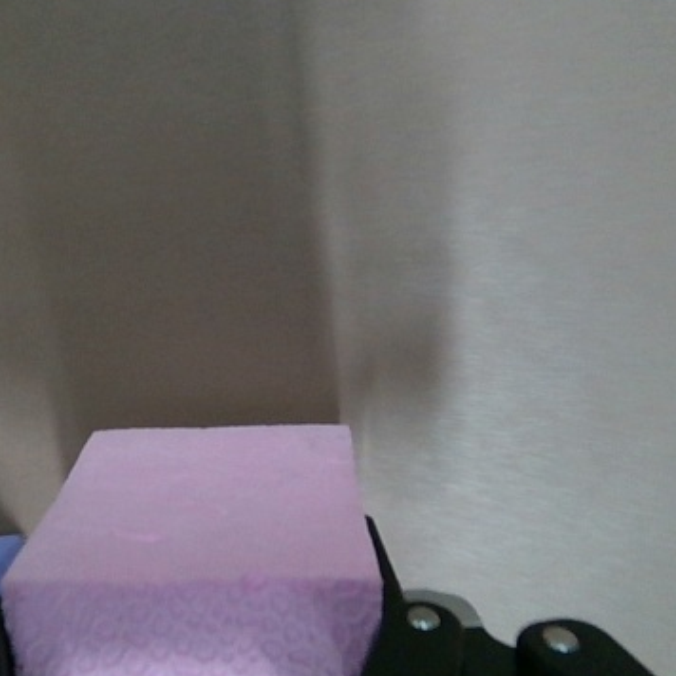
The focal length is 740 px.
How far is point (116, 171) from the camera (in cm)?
17.1
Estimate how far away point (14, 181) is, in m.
0.17
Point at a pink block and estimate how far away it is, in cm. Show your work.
Pixel: (192, 587)
Edges: (4, 578), (378, 578)
Size in the image = 378 − 4 = 374 px
Actual size ≈ 5.5 cm
Distance = focal length × actual size / size in the image = 740 × 5.5 / 374 = 10.9 cm
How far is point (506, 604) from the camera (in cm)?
18.2
